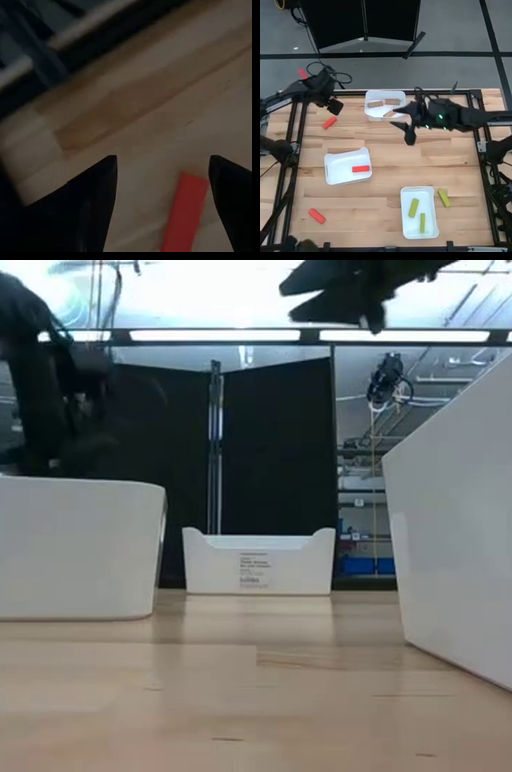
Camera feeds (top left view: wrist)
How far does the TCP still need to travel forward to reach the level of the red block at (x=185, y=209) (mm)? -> 66 mm.
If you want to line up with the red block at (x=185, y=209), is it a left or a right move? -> Right.
